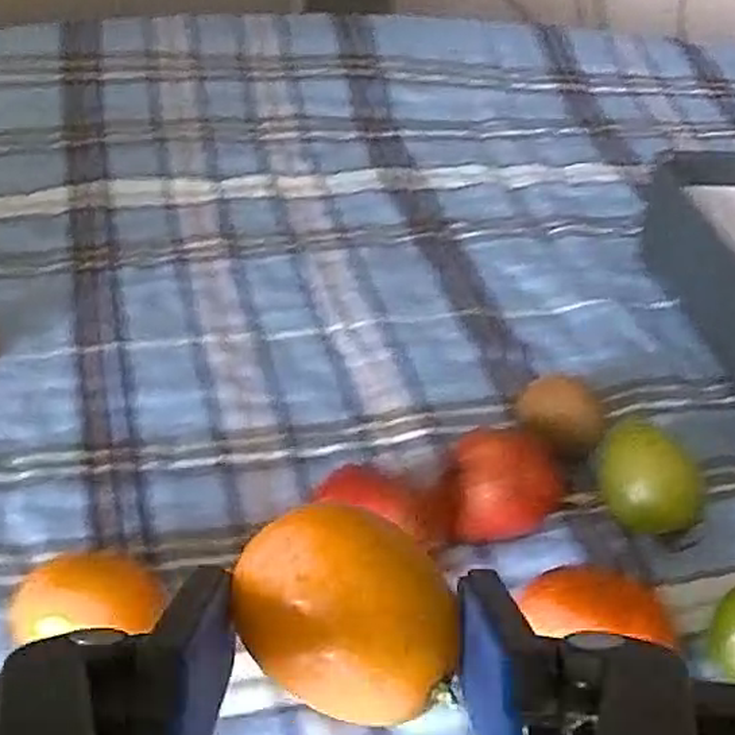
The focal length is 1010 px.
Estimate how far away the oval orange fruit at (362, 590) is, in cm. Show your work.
Physical span ≈ 2.7 cm
Endpoints: (286, 690), (405, 535)
Apparent span = √((405 − 286)² + (690 − 535)²) = 195 px
Distance from the camera = focal length × physical span / apparent span = 1010 × 2.7 / 195 = 14.0 cm
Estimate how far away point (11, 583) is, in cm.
24.3
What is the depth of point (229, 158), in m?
0.41
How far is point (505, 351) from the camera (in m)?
0.32
